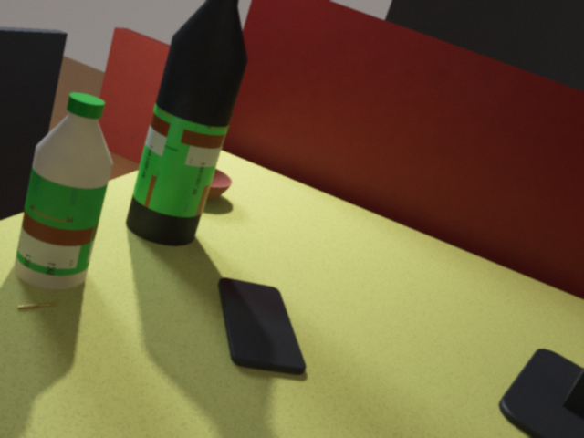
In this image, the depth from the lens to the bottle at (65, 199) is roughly fifty-two centimetres.
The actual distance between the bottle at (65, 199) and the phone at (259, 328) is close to twenty-two centimetres.
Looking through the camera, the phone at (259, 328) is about sixty centimetres away.
